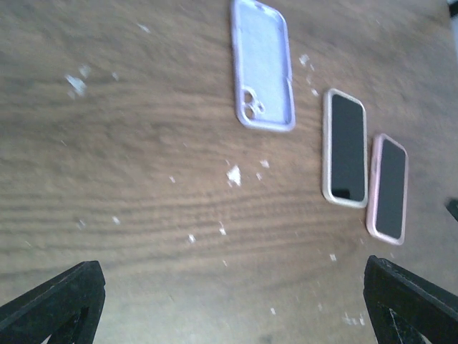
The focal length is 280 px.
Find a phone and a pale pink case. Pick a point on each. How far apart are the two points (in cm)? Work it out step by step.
Phone: at (344, 117), depth ≈ 38.0 cm
Pale pink case: at (371, 218), depth ≈ 38.4 cm
Gap in the image plane ≈ 14.3 cm
Depth gap = 38.4 − 38.0 = 0.4 cm
Straight-line distance = √(gap in the image plane² + depth gap²) = √(14.3² + 0.4²) = 14.3 cm
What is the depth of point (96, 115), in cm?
23.3
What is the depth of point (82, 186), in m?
0.220
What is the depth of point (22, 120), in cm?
20.6
